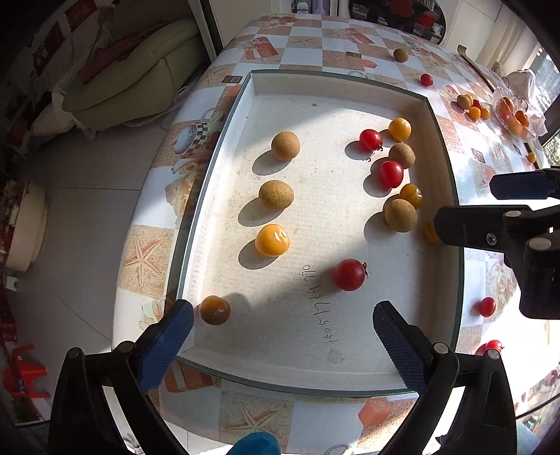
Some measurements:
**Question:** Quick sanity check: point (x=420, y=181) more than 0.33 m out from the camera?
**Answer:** No.

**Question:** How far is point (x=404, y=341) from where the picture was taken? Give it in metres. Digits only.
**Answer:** 0.071

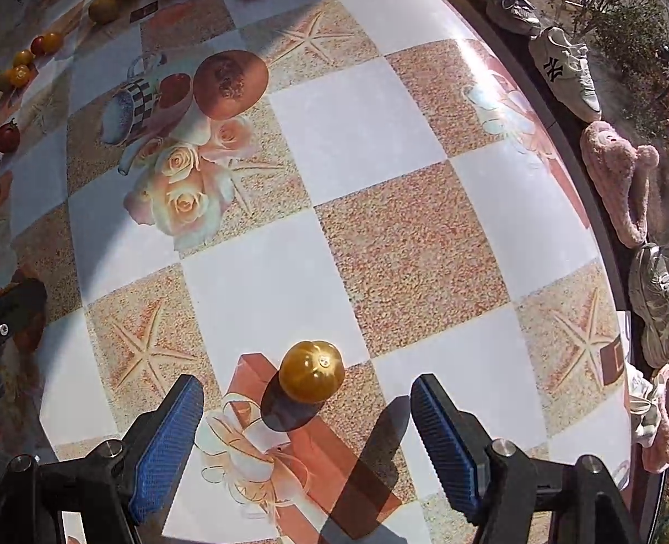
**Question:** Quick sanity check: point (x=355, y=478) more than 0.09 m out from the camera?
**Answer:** Yes.

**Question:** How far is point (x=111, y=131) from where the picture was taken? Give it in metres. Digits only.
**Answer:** 0.152

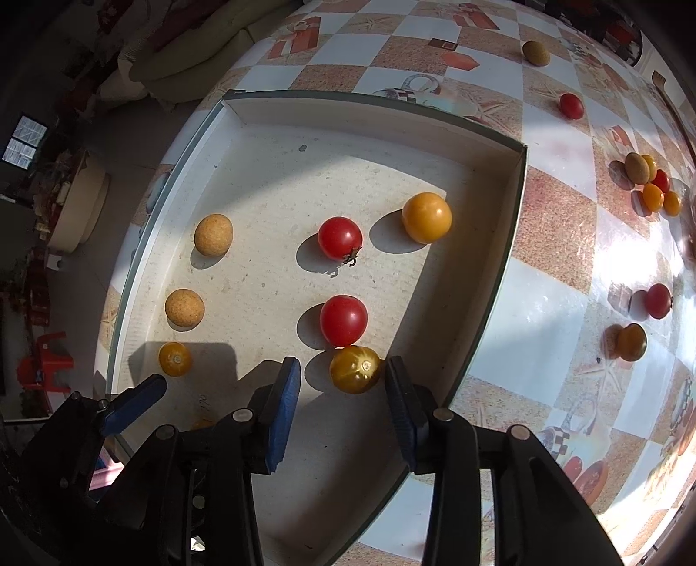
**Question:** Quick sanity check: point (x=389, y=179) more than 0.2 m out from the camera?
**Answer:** No.

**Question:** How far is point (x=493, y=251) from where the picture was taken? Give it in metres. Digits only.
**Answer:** 0.113

